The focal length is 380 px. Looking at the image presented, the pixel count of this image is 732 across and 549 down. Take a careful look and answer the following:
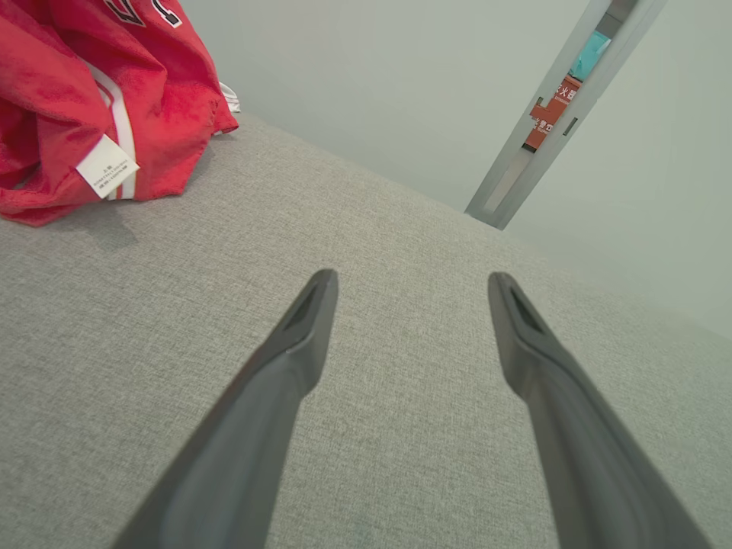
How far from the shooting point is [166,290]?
225 mm

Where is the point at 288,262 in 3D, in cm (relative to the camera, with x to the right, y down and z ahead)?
(-5.5, -0.9, 27.1)

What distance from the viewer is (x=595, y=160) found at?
65.7cm

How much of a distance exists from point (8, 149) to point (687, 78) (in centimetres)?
85.6

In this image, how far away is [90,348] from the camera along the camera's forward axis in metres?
0.19

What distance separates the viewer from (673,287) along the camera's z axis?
78.9 centimetres

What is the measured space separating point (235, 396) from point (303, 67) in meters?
0.72

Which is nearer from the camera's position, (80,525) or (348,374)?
(80,525)

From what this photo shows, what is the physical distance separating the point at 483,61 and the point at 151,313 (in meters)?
0.63

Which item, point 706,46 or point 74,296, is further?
point 706,46

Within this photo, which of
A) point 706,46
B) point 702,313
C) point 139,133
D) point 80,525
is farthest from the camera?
point 702,313

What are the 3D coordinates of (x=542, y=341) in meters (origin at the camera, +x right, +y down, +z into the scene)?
(0.038, 0.014, 0.076)

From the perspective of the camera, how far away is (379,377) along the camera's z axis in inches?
8.97

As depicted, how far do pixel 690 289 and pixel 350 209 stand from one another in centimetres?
89.3

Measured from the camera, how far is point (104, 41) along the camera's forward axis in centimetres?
25.6

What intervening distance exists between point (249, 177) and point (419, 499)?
0.28 metres

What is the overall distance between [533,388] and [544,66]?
0.69m

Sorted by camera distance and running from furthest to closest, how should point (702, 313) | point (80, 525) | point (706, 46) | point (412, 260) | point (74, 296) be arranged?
point (702, 313) > point (706, 46) > point (412, 260) > point (74, 296) > point (80, 525)

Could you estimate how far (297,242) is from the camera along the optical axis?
291mm

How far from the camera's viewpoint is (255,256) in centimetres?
26.5

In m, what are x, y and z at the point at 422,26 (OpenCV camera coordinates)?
(0.092, -0.411, 0.589)

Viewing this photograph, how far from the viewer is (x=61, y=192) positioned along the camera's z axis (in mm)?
215

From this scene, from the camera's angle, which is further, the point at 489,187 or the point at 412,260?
the point at 489,187
